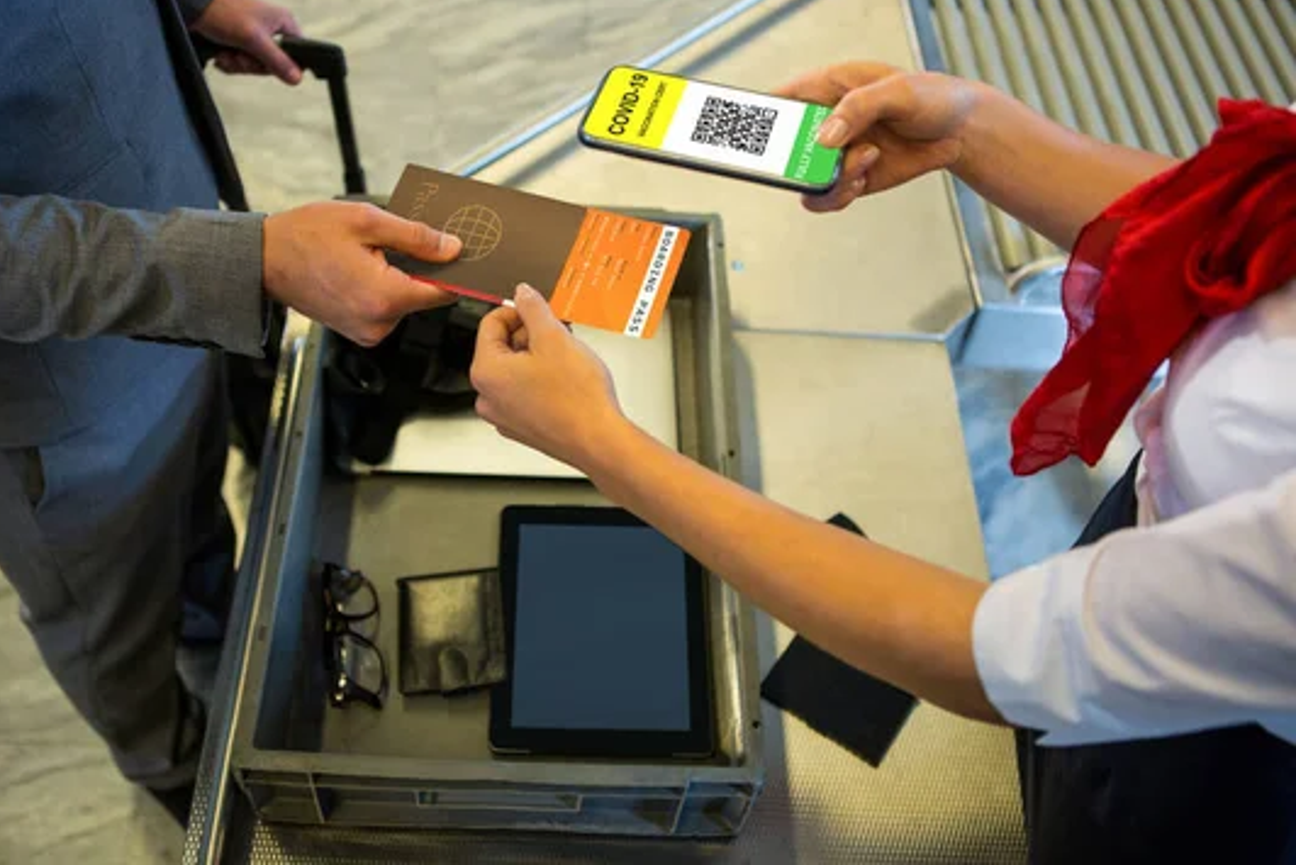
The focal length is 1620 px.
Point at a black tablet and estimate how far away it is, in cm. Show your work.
Pixel: (600, 639)
Edges: (563, 508), (634, 756)
Span in the image = √((634 − 563)² + (756 − 508)²) = 258 px
True span ≈ 23.5 cm
Distance from the camera = focal length × true span / span in the image = 1620 × 23.5 / 258 = 147.6 cm
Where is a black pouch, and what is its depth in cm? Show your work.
Pixel: (839, 695)
Edges: (795, 637), (883, 759)
Span in the image = √((883 − 795)² + (759 − 637)²) = 150 px
True span ≈ 13.8 cm
Distance from the camera = focal length × true span / span in the image = 1620 × 13.8 / 150 = 149.0 cm
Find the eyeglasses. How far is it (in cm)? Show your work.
Pixel: (349, 637)
Edges: (334, 564), (361, 702)
Span in the image = √((361 − 334)² + (702 − 564)²) = 141 px
True span ≈ 12.8 cm
Distance from the camera = focal length × true span / span in the image = 1620 × 12.8 / 141 = 147.1 cm
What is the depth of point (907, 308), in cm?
179.3
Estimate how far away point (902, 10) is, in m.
2.108
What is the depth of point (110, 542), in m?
1.651
